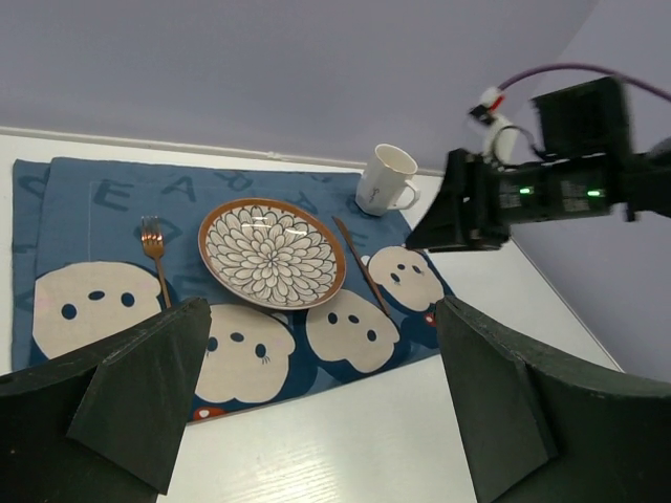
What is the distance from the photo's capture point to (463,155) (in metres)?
0.42

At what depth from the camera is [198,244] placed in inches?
20.17

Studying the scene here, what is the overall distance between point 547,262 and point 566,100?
0.63 m

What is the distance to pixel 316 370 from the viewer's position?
49.0 centimetres

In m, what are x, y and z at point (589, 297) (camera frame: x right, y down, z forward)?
(0.508, 0.080, 0.821)

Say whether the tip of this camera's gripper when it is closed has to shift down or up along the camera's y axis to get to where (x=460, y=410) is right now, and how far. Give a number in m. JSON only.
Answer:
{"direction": "down", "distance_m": 0.030}

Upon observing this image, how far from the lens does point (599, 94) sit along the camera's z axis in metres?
0.33

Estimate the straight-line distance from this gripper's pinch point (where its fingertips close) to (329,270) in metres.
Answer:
0.44

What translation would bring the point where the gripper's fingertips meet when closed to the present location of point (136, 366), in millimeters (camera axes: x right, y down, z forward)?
(-42, 10, -53)

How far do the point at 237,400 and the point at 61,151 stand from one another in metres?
0.45

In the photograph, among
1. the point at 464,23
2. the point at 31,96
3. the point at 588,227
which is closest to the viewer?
the point at 31,96

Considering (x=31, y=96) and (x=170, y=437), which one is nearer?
(x=170, y=437)

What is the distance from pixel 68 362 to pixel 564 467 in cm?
9.8

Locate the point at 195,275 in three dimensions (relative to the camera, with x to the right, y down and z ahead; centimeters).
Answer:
(-18.1, 2.2, 51.9)

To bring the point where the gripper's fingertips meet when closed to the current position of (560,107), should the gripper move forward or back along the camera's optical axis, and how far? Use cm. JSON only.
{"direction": "forward", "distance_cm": 19.7}

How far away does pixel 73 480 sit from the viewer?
0.247ft

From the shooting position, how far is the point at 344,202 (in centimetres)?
75.0

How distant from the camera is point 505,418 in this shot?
90mm

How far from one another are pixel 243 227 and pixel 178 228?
0.09 metres

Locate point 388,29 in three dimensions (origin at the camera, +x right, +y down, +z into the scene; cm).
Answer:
(8.4, -38.2, 68.2)

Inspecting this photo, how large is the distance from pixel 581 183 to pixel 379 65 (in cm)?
48.4

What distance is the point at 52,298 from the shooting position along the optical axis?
0.43m

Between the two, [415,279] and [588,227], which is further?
[588,227]

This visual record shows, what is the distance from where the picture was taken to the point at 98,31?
54.0cm

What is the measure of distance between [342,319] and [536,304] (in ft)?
1.37

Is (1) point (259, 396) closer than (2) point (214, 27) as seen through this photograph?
Yes

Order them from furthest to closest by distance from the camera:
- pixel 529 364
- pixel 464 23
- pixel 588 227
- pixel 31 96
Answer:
pixel 588 227 > pixel 464 23 > pixel 31 96 > pixel 529 364
